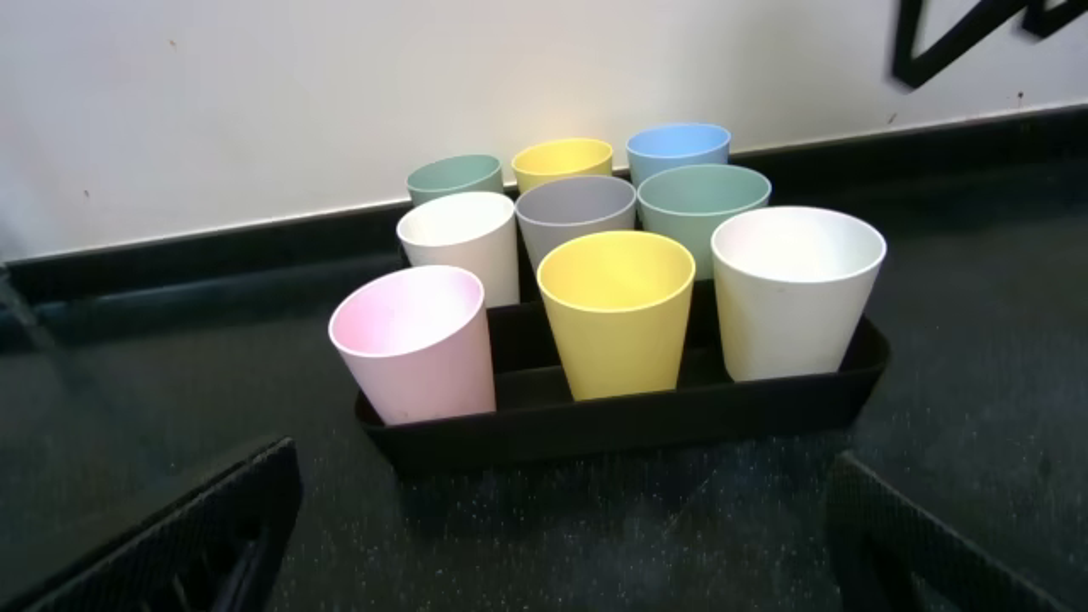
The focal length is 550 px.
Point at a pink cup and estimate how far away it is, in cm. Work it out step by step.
Position in the image: (410, 322)
Opposite edges: (400, 270), (421, 419)
Size in the image = sqrt((421 - 400)^2 + (419 - 270)^2) = 150 px
Real size: about 8.4 cm
Distance from the camera = focal length * real size / size in the image = 550 * 8.4 / 150 = 30.8 cm
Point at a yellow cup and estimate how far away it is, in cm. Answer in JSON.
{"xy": [614, 277], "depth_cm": 32.6}
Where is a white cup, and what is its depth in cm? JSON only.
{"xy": [799, 255], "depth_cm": 31.8}
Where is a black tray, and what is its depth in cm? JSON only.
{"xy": [546, 425], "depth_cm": 28.3}
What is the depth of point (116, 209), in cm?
55.3
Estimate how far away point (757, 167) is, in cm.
52.8
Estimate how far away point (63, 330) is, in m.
0.532
